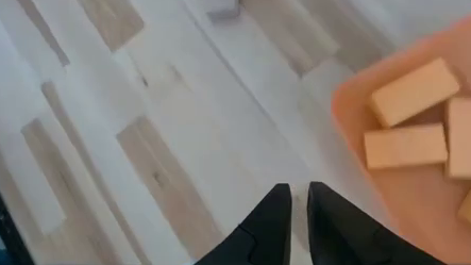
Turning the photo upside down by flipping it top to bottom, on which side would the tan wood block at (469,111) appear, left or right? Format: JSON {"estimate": "right"}
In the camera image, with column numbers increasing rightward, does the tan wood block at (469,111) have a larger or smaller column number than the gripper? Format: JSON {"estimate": "larger"}
